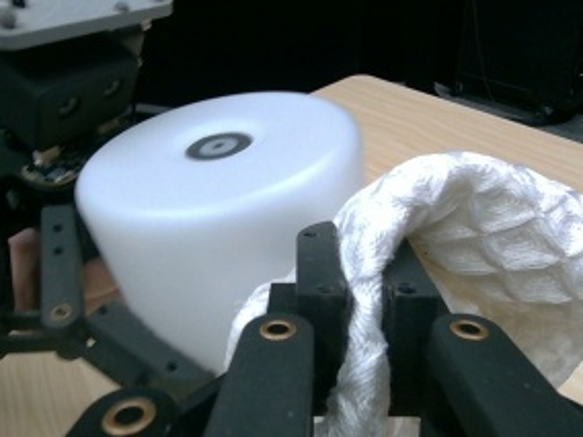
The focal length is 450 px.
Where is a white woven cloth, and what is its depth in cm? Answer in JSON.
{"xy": [557, 267], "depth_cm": 9.7}
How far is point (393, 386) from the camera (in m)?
0.081
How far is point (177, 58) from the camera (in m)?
1.047
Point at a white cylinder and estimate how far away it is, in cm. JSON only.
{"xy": [204, 187], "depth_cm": 10.8}
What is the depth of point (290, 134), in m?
0.126
